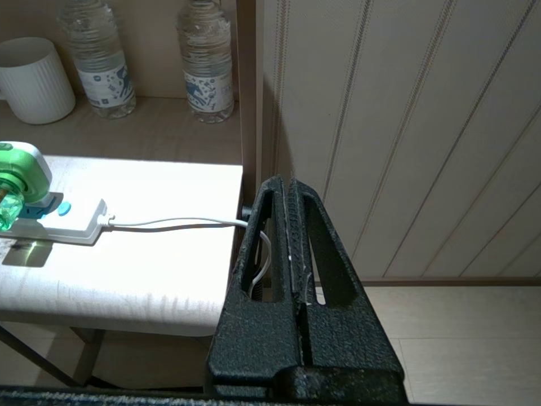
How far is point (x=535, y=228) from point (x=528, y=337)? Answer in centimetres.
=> Estimated: 35.8 centimetres.
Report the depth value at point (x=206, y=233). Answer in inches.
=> That's 15.7 inches.
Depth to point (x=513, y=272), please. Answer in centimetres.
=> 118.1 centimetres from the camera.
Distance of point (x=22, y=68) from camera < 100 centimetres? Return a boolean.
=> True
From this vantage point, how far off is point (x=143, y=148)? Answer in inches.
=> It's about 20.0 inches away.
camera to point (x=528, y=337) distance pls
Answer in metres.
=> Somewhere near 1.110 metres.
